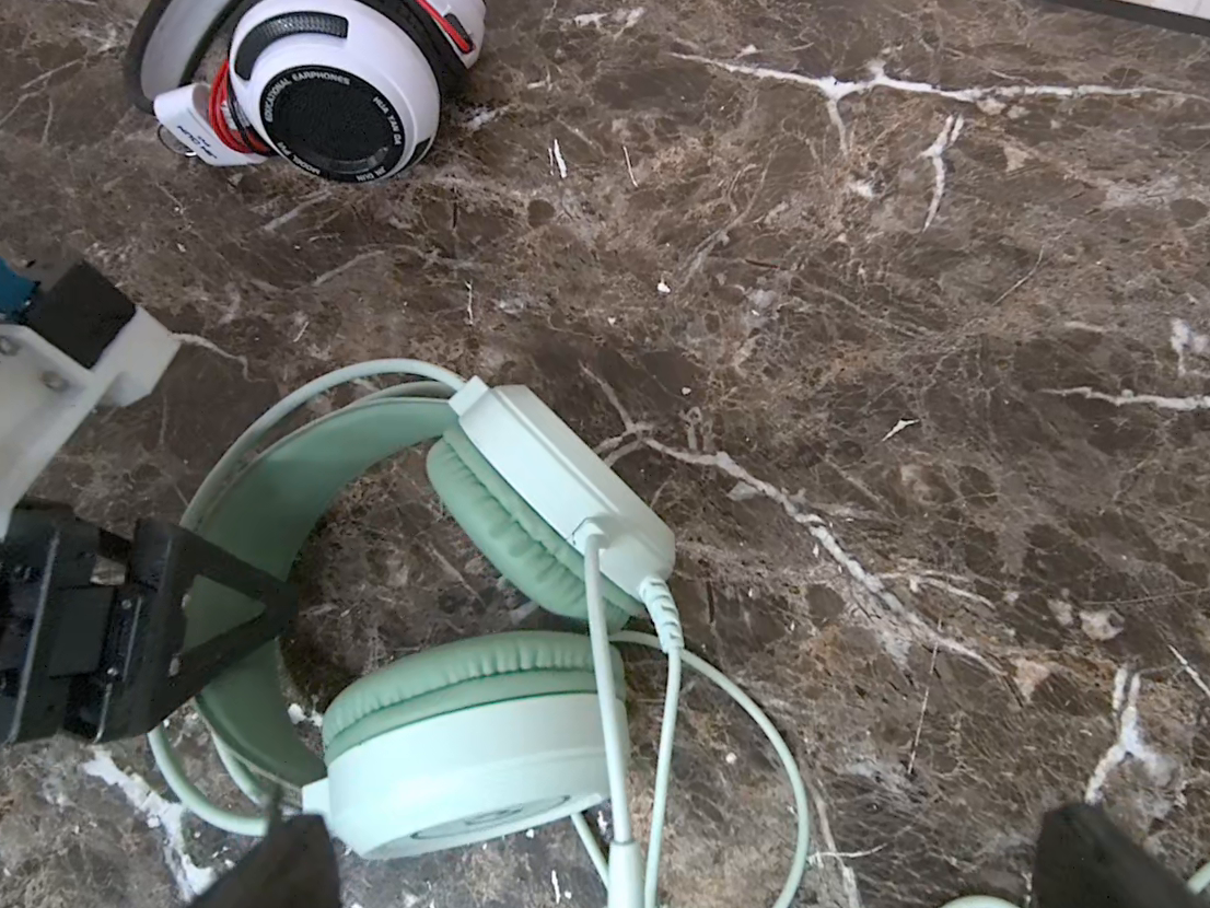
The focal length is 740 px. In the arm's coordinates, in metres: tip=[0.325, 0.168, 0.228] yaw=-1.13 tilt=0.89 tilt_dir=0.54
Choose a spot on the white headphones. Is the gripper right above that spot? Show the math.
White headphones: pixel (353, 49)
Spot straight below the gripper: (750, 796)
Offset right in the image ~ -0.172 m
Offset up in the image ~ 0.302 m
Image right, in the arm's axes = (cos(yaw), sin(yaw)) = (cos(-1.13), sin(-1.13)) = (0.427, -0.904)
Image up, in the arm's axes = (-sin(yaw), cos(yaw)) = (0.904, 0.427)
Move = offset right * image right + offset up * image up = -0.172 * (0.427, -0.904) + 0.302 * (0.904, 0.427) = (0.200, 0.284) m
New position = tip + move = (0.325, 0.168) + (0.200, 0.284) = (0.525, 0.452) m
Distance to move = sqrt(0.200**2 + 0.284**2) = 0.347 m
Lined up (within 0.02 m)? 0.347 >= 0.02, so no
